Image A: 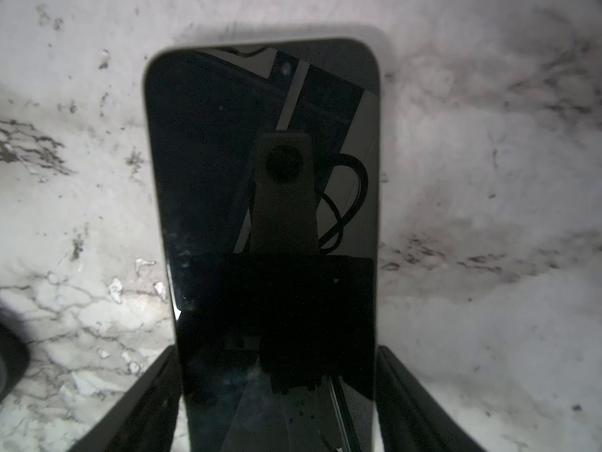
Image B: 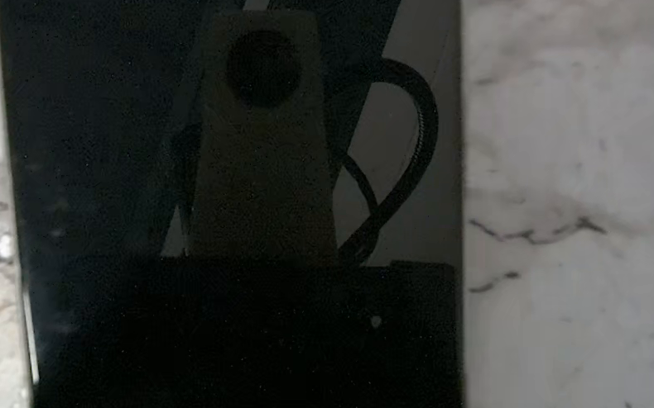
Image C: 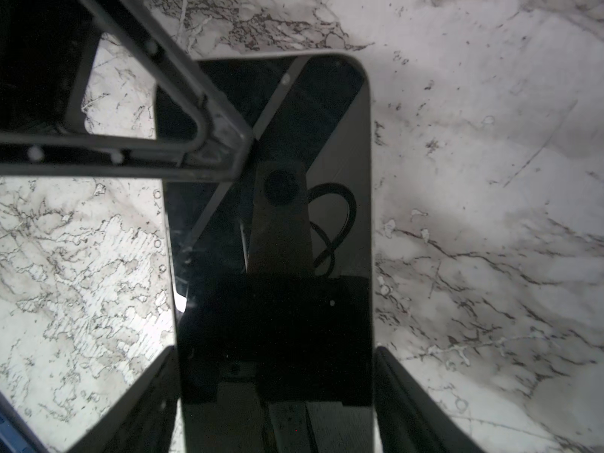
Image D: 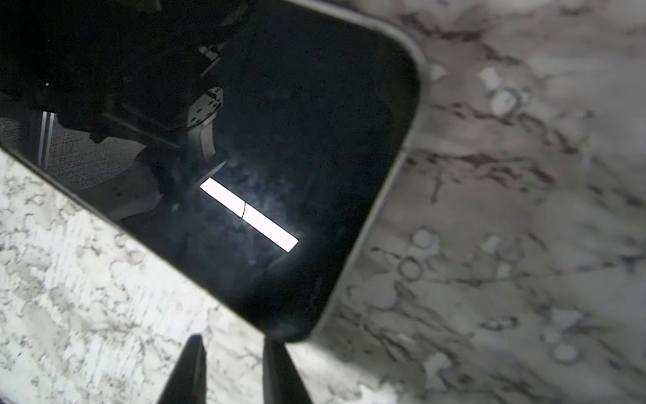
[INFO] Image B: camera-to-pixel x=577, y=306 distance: 11.4cm
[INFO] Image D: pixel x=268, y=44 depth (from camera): 8.2cm
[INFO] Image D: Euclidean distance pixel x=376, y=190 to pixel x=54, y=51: 9.7cm
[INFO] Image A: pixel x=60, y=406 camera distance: 10.6cm
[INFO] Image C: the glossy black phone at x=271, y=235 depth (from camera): 8.5cm
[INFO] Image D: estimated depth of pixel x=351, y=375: 11.0cm
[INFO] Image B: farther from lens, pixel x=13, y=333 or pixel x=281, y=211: pixel x=13, y=333
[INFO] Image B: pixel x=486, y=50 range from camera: 10.2cm
